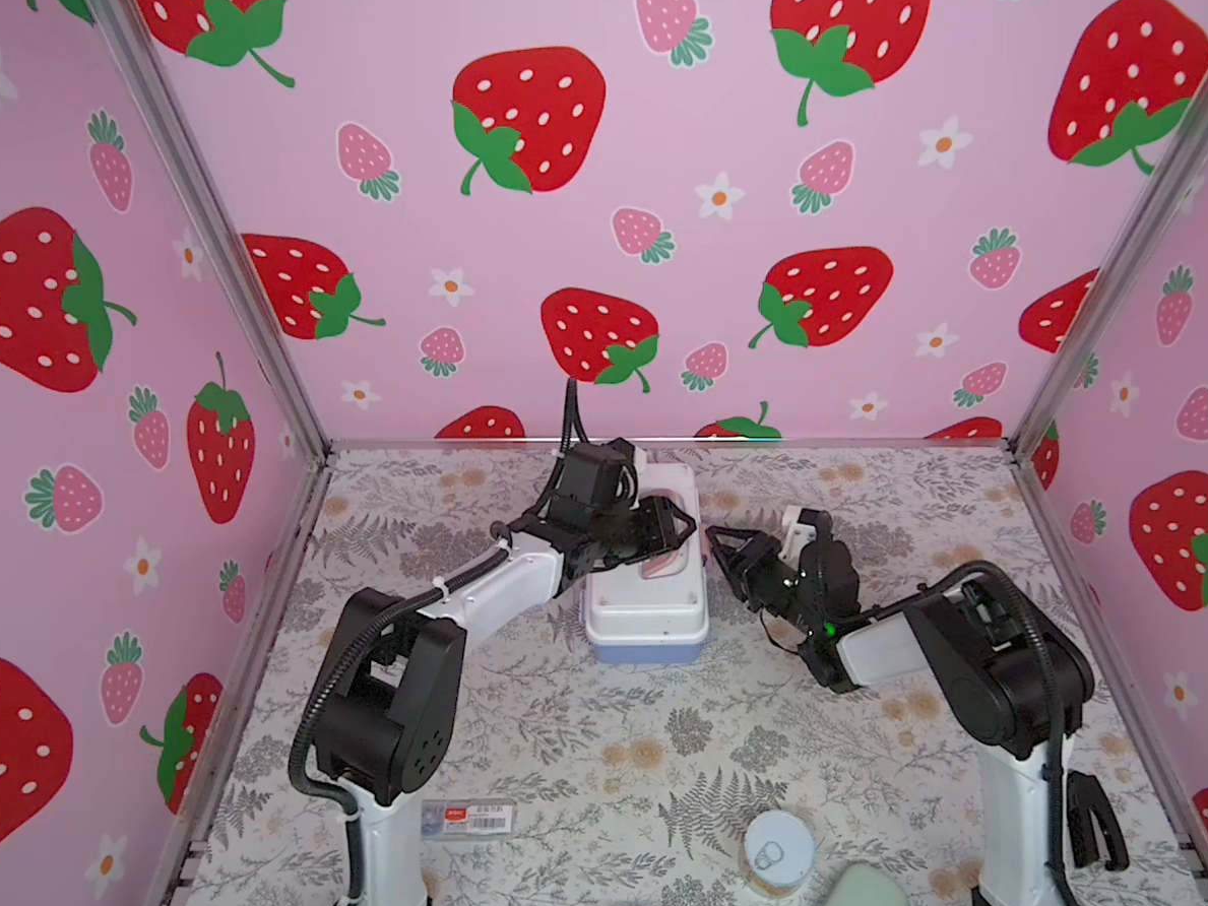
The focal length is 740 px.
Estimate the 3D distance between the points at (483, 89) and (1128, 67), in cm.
73.6
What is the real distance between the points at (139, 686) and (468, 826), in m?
0.400
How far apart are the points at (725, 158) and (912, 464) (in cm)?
57.9
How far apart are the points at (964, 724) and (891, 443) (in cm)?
74.1
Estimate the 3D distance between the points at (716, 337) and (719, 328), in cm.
2.3
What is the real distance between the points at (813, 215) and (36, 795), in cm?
106.7
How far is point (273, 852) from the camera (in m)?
0.835
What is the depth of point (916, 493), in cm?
118.2
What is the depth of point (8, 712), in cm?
66.7
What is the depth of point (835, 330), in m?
1.113
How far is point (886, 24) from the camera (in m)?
0.812
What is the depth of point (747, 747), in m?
0.918
